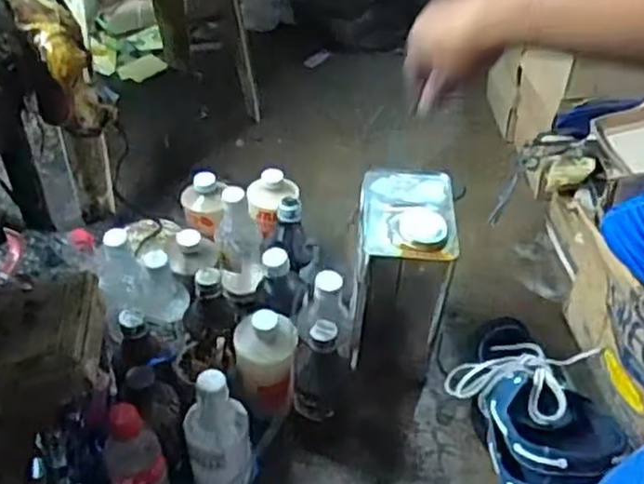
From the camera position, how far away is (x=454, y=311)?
39.93 inches

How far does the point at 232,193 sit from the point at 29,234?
305 mm

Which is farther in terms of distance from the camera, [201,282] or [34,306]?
[201,282]

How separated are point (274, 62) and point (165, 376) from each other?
927 mm

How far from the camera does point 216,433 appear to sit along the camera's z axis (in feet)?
2.44

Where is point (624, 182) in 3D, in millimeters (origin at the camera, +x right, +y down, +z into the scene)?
(359, -70, 882)

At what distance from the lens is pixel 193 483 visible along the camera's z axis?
790 mm

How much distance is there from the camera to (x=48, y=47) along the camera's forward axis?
489 millimetres

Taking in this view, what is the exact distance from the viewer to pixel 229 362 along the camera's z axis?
0.82 metres

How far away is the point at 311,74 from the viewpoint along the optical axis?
155.8 cm

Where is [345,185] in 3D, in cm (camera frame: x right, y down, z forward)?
(4.0, -9.8, 125.7)

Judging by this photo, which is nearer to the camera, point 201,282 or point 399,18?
point 201,282

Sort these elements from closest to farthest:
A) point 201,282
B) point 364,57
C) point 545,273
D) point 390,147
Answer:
1. point 201,282
2. point 545,273
3. point 390,147
4. point 364,57

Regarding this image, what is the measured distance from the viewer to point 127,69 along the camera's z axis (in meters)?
1.52

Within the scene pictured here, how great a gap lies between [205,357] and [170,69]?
0.91 metres

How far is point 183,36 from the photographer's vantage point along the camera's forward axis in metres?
1.46

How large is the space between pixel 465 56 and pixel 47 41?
0.29m

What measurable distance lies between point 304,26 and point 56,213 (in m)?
0.73

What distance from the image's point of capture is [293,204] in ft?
2.98

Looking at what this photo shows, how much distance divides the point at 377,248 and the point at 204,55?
919 millimetres

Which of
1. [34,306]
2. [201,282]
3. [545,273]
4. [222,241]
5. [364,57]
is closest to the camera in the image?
[34,306]

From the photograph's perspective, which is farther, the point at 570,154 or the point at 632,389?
the point at 570,154

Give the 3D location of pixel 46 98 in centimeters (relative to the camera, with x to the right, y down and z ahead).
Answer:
(-19.7, -10.2, 50.3)
